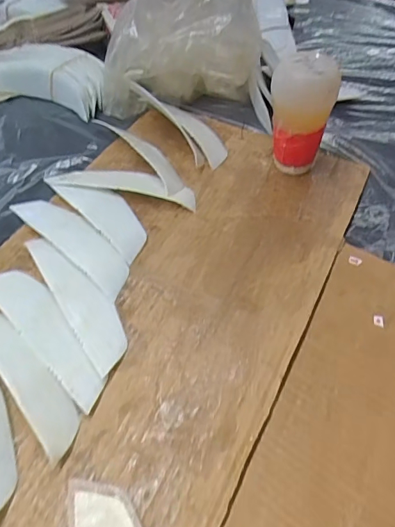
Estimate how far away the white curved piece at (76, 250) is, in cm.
44.9
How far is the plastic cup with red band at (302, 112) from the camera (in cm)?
48.1
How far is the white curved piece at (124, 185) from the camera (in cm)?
50.5
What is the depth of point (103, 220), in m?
0.471
